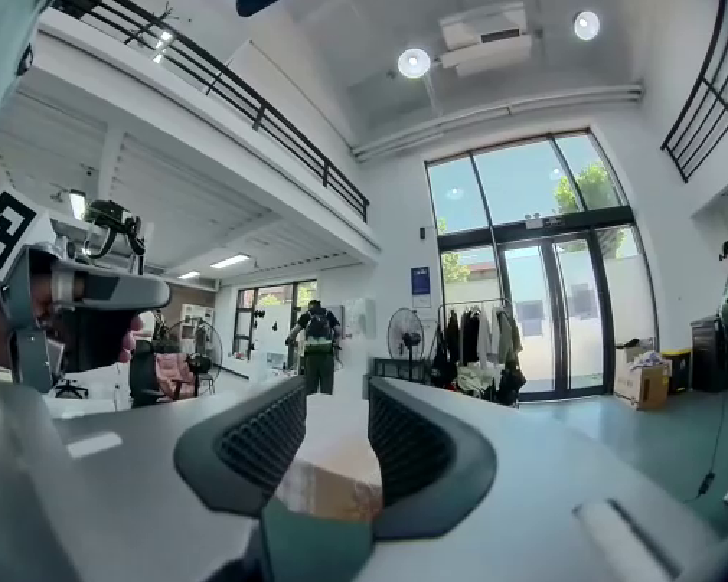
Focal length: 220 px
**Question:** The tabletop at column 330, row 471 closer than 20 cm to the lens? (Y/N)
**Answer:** N.

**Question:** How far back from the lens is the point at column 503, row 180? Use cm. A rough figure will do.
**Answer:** 326 cm.

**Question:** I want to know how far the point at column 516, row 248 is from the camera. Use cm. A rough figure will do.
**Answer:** 308 cm.

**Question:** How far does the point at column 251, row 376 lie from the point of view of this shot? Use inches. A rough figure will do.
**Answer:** 180 in.

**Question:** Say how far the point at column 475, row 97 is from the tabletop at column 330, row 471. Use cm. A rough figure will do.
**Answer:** 553 cm.

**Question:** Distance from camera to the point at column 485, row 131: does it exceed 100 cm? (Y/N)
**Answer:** Y.

